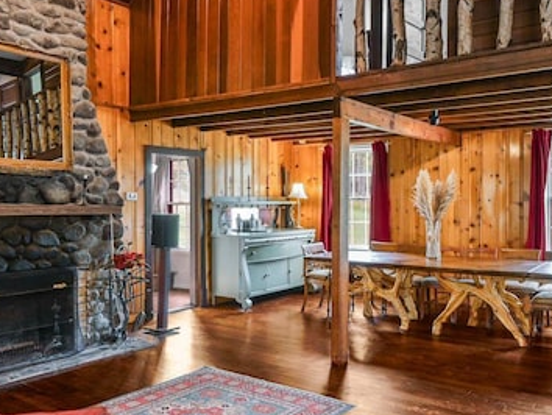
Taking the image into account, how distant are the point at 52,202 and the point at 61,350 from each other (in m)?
1.33

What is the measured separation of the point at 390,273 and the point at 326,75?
110 inches

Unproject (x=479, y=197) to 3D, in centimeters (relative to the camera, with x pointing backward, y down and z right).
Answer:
(-678, -13, 269)

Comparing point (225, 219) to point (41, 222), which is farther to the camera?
point (225, 219)

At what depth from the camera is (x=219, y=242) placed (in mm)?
7184

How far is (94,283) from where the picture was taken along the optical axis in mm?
5350

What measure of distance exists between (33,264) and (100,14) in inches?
117

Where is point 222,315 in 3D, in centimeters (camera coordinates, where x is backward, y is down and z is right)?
(-657, 132, -64)

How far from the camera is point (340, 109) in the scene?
4454 millimetres

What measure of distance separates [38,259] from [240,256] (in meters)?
2.58

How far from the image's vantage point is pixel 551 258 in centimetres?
562

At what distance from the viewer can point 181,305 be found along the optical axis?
24.2 feet

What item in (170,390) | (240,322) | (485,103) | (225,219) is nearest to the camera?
(170,390)

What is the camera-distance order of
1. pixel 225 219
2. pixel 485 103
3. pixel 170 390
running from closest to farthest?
pixel 170 390 → pixel 485 103 → pixel 225 219

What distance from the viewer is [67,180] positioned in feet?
16.6

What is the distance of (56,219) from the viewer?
200 inches

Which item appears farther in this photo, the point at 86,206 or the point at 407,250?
the point at 407,250

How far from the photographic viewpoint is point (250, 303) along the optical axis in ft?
22.6

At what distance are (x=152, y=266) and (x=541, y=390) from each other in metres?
4.63

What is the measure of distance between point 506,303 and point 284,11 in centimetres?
367

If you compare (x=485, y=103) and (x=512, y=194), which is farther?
(x=512, y=194)

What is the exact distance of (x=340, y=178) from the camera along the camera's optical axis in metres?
4.48

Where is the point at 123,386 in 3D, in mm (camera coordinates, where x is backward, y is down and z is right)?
(-4177, 1354, -1138)
